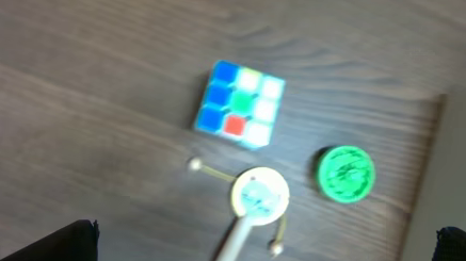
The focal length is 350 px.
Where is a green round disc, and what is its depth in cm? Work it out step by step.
Pixel: (346, 175)
Edges: (317, 174), (374, 174)
Span in pixels = 374 − 317 = 57 px
True span ≈ 5.5 cm
Depth = focal length × true span ÷ span in pixels = 350 × 5.5 ÷ 57 = 33.8 cm
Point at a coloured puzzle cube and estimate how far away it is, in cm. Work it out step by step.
Pixel: (243, 93)
Edges: (229, 139), (252, 69)
Span in pixels = √((252 − 229)² + (139 − 69)²) = 74 px
True span ≈ 5.8 cm
Depth = focal length × true span ÷ span in pixels = 350 × 5.8 ÷ 74 = 27.4 cm
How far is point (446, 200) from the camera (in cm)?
31.9
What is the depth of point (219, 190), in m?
0.31
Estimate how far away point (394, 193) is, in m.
0.35
